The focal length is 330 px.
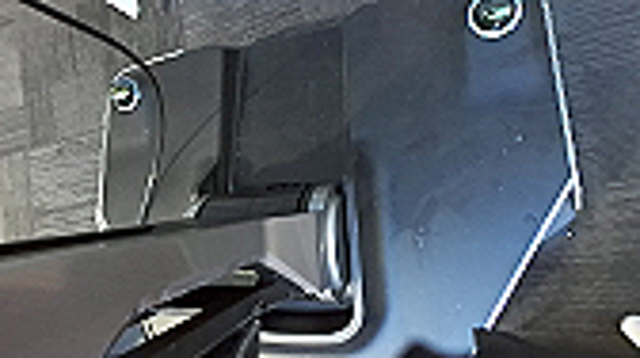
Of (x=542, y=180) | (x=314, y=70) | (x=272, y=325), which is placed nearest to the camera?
(x=542, y=180)

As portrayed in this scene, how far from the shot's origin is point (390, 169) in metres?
0.396

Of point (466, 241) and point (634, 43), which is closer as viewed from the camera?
point (466, 241)

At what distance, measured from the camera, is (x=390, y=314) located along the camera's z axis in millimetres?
371

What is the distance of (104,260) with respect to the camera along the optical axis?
0.137m

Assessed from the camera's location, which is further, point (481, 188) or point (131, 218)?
point (131, 218)

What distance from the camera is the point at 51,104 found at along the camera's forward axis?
3.371 feet

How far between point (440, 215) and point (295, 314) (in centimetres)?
21.7

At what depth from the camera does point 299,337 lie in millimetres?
380

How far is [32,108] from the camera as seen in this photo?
1.051 meters

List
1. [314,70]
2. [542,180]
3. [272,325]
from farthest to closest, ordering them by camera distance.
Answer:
1. [314,70]
2. [272,325]
3. [542,180]

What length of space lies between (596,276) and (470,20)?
0.469m

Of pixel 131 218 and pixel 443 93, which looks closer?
pixel 443 93

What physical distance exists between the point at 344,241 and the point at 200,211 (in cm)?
16.8

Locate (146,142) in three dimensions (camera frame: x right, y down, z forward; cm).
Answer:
(-26.2, -6.2, 52.9)

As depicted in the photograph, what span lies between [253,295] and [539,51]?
0.390m

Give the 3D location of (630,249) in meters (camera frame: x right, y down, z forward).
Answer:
(0.512, 0.108, 0.528)

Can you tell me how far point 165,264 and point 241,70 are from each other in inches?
17.15

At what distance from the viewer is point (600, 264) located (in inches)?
21.25

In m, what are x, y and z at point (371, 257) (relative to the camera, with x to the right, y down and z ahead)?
(0.070, 0.087, 0.385)

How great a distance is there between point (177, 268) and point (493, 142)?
0.344m

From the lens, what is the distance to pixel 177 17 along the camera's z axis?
2.831 feet

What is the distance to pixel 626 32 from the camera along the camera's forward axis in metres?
0.534
